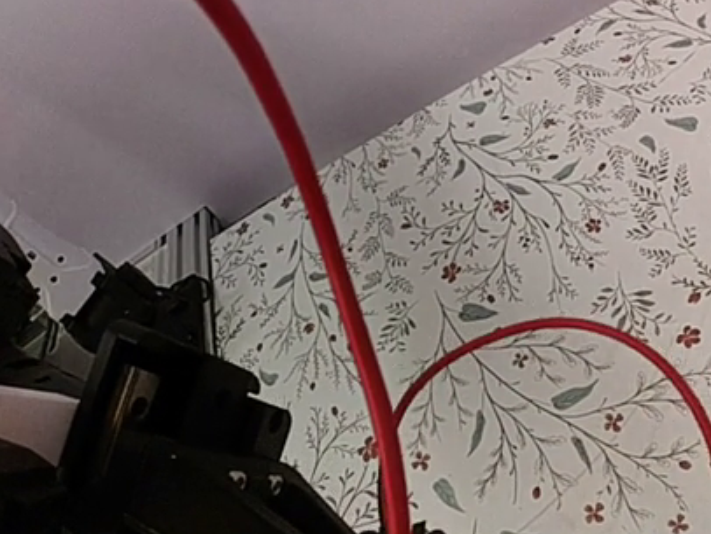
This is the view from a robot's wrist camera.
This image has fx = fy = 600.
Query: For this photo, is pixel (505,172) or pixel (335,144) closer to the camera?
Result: pixel (505,172)
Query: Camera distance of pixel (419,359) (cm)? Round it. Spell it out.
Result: forty-seven centimetres
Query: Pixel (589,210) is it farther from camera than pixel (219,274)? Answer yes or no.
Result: no
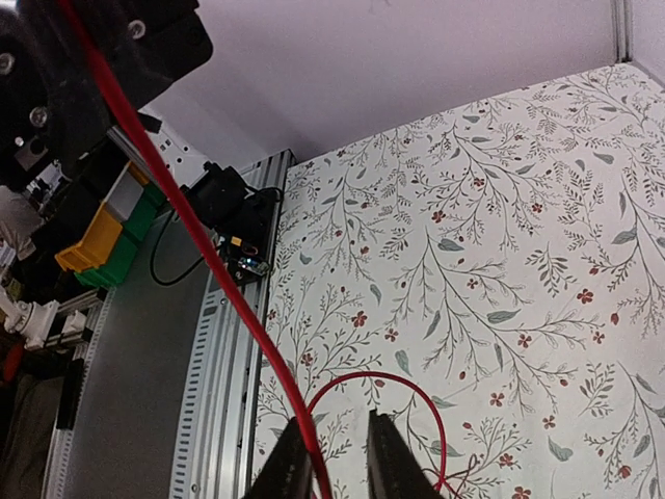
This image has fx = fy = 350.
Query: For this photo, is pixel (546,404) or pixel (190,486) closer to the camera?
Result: pixel (546,404)
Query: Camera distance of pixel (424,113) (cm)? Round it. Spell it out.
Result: sixty-four centimetres
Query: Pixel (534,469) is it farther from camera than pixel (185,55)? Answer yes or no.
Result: yes
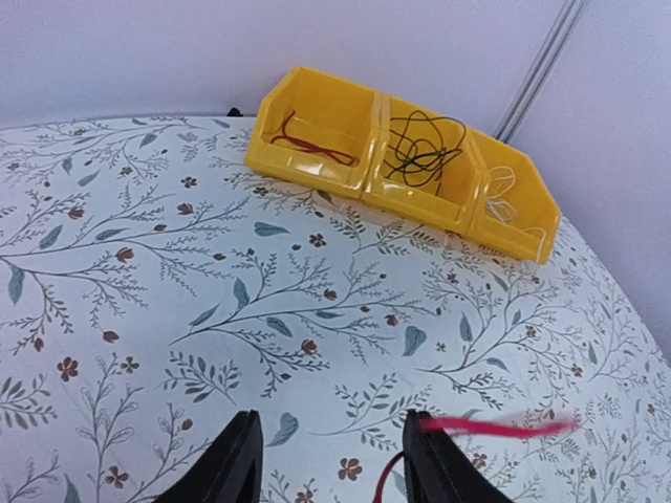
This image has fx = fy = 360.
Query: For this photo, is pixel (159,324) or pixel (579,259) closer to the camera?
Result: pixel (159,324)
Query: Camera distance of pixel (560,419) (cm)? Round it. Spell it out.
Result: twenty-six centimetres
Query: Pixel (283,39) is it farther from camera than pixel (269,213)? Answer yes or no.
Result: yes
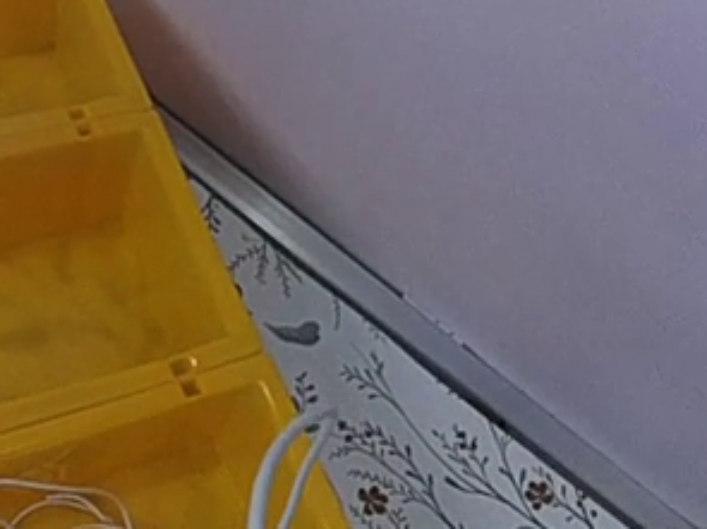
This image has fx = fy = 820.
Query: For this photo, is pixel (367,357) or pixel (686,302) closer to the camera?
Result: pixel (686,302)
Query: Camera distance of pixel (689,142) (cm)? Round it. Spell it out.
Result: thirty centimetres
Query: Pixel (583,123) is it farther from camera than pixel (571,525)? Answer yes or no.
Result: no
